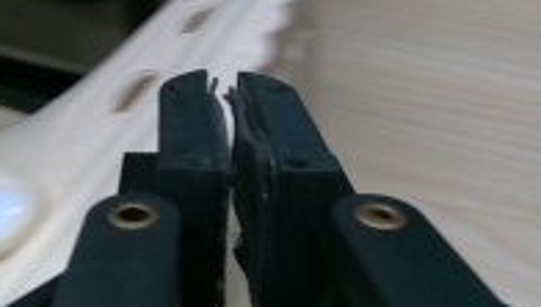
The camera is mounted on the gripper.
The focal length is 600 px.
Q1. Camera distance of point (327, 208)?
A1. 7.8 centimeters

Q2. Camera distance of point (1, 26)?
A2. 35.6 centimeters

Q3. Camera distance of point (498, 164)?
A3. 30.2 centimeters

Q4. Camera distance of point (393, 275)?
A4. 6.5 centimeters

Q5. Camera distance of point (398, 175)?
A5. 29.2 centimeters

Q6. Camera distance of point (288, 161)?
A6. 8.0 centimeters

